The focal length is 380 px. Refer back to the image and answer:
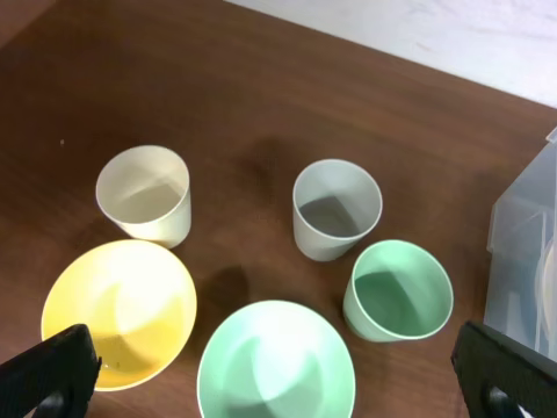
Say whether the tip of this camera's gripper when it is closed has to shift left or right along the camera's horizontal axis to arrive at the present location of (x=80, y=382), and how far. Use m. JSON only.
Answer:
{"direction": "left", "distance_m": 0.046}

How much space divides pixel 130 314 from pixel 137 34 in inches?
15.66

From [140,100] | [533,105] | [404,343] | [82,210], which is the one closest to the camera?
[404,343]

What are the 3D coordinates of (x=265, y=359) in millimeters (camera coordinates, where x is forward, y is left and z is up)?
(333, 12, -133)

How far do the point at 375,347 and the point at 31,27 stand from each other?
0.611m

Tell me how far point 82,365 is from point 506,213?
0.419 metres

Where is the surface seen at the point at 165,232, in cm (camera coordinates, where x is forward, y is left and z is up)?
(33.3, 10.0, -2.1)

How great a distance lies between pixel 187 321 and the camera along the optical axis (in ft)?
1.059

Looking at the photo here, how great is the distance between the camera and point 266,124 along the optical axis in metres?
0.466

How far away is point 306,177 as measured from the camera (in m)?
0.337

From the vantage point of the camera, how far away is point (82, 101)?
468 millimetres

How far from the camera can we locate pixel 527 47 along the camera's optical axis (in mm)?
464

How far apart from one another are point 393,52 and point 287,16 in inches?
6.57

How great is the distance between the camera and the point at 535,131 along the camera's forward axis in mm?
484

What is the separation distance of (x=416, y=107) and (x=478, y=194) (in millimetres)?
141

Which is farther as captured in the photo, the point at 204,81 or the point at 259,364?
the point at 204,81

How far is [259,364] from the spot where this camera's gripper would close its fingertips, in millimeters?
258

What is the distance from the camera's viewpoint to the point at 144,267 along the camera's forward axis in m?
0.348

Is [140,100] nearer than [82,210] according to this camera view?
No

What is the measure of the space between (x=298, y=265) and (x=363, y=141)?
0.182m

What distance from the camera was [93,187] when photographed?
41.1 centimetres

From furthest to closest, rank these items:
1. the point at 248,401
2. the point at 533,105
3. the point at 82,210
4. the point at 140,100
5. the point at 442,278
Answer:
the point at 533,105, the point at 140,100, the point at 82,210, the point at 248,401, the point at 442,278

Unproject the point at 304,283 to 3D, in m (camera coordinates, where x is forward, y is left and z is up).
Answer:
(0.372, -0.026, -0.074)

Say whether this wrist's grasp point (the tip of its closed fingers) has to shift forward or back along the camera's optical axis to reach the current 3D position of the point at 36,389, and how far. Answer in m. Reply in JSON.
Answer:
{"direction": "back", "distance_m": 0.023}

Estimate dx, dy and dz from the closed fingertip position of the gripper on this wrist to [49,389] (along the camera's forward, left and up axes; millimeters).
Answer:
(-19, 46, -3)

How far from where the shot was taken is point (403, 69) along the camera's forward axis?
1.731ft

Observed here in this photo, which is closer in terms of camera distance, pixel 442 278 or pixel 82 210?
pixel 442 278
